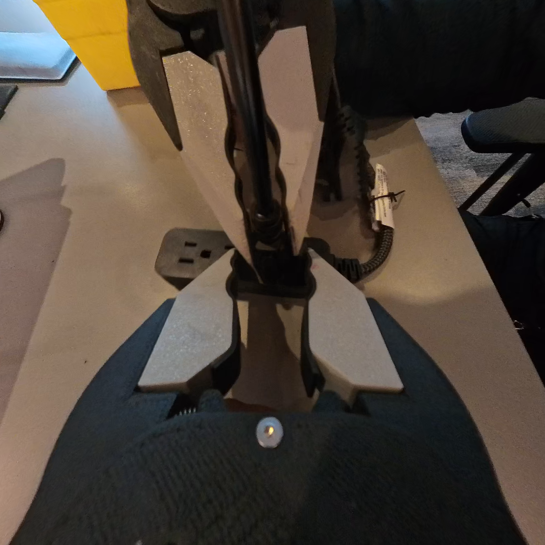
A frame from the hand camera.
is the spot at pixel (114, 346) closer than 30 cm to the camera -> Yes.
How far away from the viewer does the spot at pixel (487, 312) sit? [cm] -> Approximately 15.8 cm.
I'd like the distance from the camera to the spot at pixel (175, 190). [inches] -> Approximately 8.5 in.
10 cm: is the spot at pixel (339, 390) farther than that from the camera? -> No.
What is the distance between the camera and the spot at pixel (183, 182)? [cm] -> Approximately 21.9 cm.
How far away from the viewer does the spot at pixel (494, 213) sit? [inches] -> Approximately 18.9 in.
